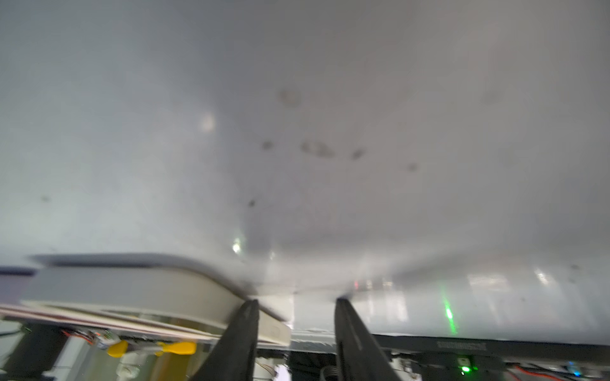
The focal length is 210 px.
Does point (526, 363) lie farther from the camera than point (336, 288)? Answer yes or no. -> yes
What's the 3D distance point (268, 304) to point (526, 363) (cm)? -> 23.7
At what distance from the camera does point (534, 330) appear (cm)? -> 12.6
Point (360, 309) or point (152, 302), which one's closer? -> point (152, 302)
